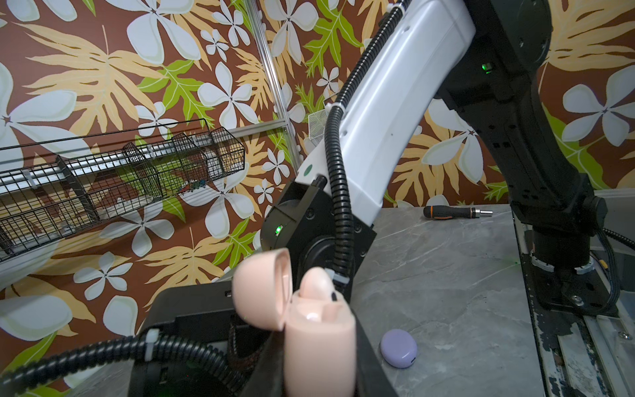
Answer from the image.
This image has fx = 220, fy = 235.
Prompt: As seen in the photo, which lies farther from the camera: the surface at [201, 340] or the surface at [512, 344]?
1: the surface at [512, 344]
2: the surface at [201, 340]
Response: 1

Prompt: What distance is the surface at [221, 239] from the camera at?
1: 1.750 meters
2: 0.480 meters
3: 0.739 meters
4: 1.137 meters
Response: 3

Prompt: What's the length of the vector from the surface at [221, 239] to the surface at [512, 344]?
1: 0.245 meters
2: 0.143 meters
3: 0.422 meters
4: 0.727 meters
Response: 4

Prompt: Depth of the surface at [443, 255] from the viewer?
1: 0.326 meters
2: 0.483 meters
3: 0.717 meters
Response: 2

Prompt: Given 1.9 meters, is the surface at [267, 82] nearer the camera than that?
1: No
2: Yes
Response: 2

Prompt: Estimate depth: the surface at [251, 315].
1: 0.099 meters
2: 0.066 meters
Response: 2

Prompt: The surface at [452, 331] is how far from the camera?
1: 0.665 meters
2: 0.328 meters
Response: 2

